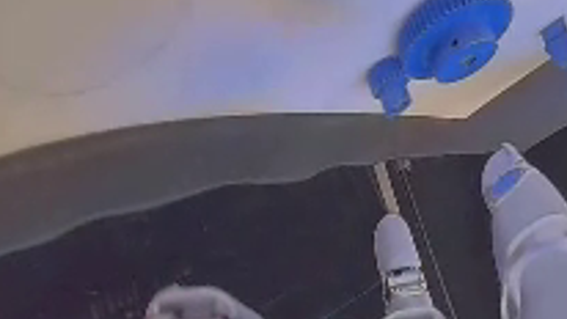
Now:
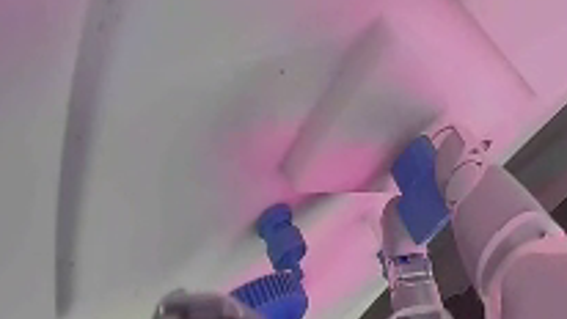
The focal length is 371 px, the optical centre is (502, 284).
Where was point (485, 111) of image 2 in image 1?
out of view
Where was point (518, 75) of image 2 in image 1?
out of view
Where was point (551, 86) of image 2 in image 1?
out of view
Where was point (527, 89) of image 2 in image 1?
out of view
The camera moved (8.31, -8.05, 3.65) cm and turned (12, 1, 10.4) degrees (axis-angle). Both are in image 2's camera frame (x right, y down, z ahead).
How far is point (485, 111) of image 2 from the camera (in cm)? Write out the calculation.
Match in image 1: out of view, so can't triangulate
Estimated depth: about 15.3 cm
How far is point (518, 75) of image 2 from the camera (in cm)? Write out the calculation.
Match in image 1: out of view, so can't triangulate
Estimated depth: about 14.9 cm
